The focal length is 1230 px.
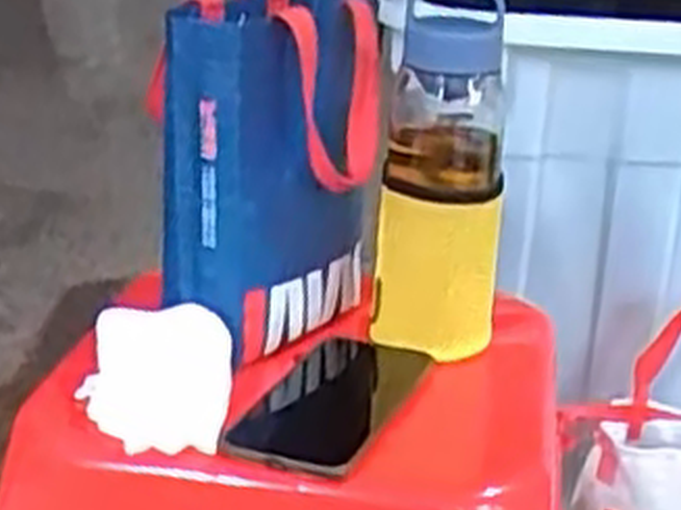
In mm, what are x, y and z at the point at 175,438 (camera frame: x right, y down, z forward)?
(-87, 97, 654)

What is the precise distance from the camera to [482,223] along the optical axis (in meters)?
0.720

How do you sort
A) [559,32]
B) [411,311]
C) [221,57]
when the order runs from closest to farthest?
[221,57]
[411,311]
[559,32]

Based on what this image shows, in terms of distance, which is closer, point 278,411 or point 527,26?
point 278,411

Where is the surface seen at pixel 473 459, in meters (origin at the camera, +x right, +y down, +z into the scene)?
(0.074, 0.113, 0.678)

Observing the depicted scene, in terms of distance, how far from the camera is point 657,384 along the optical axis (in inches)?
45.81

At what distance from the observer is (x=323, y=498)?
2.119ft

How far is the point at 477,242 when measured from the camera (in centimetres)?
72.9

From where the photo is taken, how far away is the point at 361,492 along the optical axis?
25.39 inches

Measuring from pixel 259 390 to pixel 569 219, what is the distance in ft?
1.871

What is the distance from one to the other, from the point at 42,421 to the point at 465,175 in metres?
0.288

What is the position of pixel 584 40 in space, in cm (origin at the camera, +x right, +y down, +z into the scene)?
(20.7, -18.2, 103.6)

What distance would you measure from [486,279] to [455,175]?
2.72 inches

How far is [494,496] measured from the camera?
0.640 metres

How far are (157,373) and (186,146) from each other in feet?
0.419

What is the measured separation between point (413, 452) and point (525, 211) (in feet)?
1.878

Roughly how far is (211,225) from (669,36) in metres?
0.502

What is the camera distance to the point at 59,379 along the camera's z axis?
0.715 meters

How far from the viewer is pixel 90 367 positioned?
28.08 inches

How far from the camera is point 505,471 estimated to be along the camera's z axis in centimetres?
65.7

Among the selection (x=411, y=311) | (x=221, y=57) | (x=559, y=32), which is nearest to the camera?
(x=221, y=57)

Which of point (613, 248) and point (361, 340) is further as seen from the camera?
point (613, 248)

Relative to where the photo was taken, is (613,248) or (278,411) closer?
(278,411)
